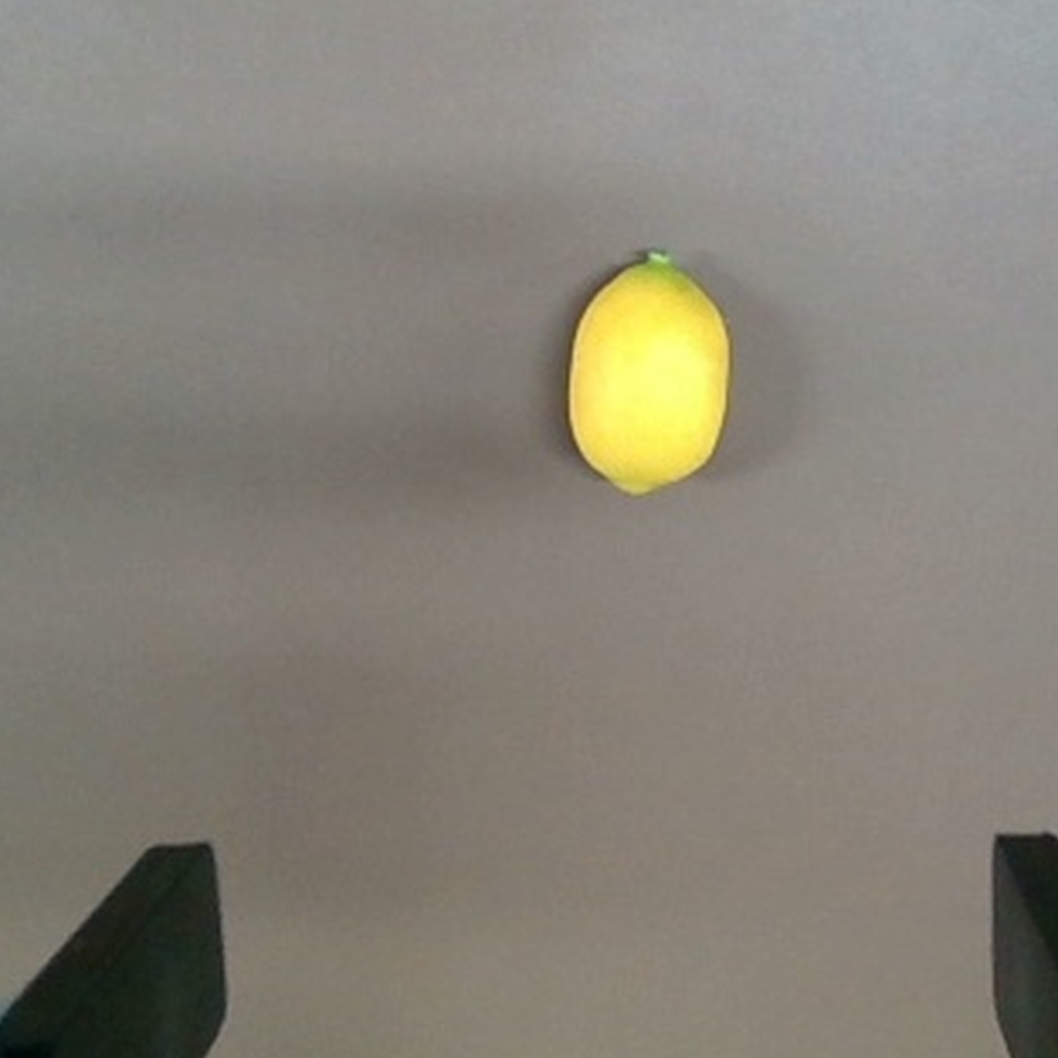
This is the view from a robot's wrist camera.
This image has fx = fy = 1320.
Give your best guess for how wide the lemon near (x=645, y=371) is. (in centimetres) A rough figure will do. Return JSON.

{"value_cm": 6}

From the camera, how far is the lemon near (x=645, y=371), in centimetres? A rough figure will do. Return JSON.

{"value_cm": 48}

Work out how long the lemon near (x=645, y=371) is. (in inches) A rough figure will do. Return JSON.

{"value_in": 4}

